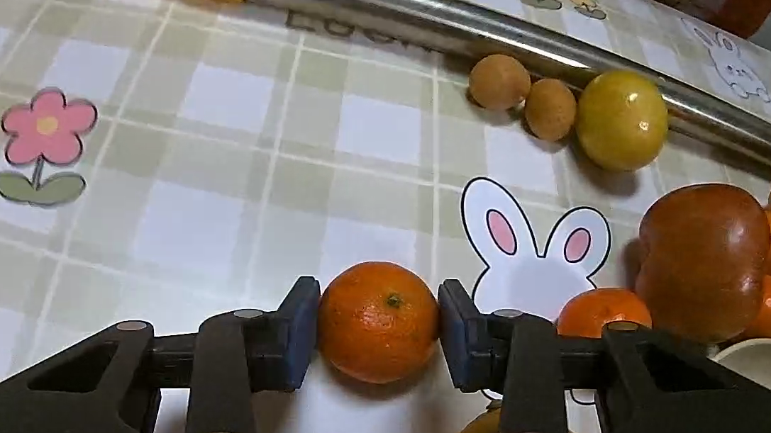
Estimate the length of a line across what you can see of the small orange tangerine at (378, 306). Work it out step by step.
Real span ~ 3.6 cm
Opposite edges: (378, 261), (378, 385)
Apparent span = 385 - 261 = 124 px
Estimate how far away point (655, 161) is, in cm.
26.5
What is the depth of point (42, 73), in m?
0.20
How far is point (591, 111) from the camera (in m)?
0.23
